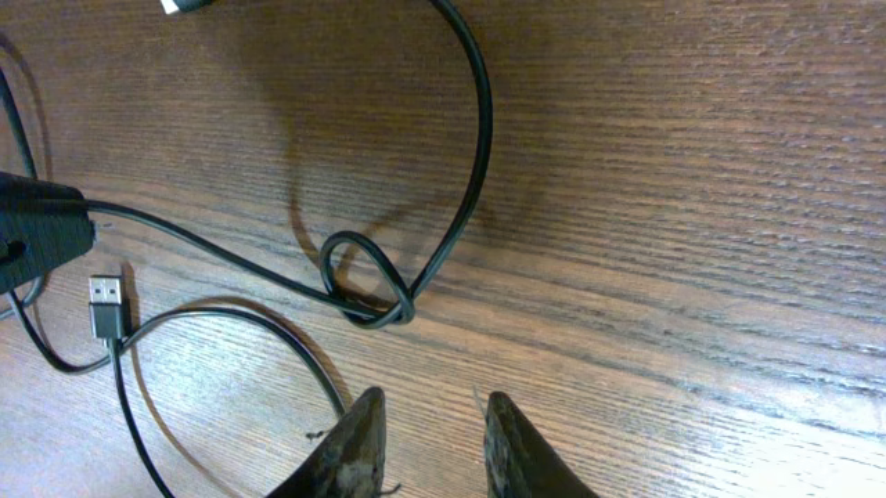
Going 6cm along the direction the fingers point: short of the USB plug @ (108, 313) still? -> yes
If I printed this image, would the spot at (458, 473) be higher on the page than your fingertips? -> No.
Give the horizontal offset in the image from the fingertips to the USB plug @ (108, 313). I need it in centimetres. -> Close to 15.2cm to the left.
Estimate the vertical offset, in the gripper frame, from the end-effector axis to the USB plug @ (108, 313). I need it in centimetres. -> Move the gripper 4.1cm down.
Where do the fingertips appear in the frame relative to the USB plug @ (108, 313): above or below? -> In the frame, the fingertips are below the USB plug @ (108, 313).
